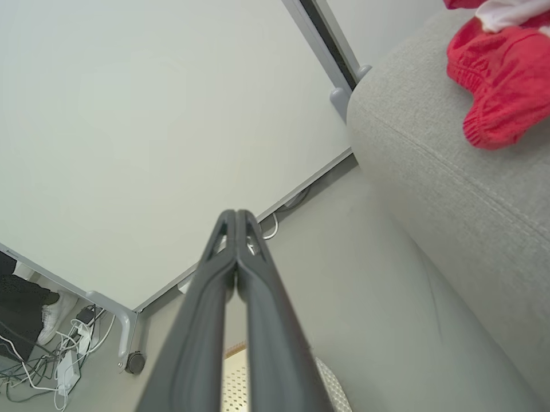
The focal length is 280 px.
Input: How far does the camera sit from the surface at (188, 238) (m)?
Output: 0.832 m.
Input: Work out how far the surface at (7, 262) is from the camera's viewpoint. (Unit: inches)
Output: I'd say 55.0 in.
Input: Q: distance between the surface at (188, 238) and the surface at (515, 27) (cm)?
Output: 79.7 cm
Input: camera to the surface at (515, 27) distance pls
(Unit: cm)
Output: The camera is 19.6 cm from the surface at (515, 27).
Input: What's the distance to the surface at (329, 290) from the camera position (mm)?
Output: Looks like 648 mm.
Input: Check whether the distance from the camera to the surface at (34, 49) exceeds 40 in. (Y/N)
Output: N.
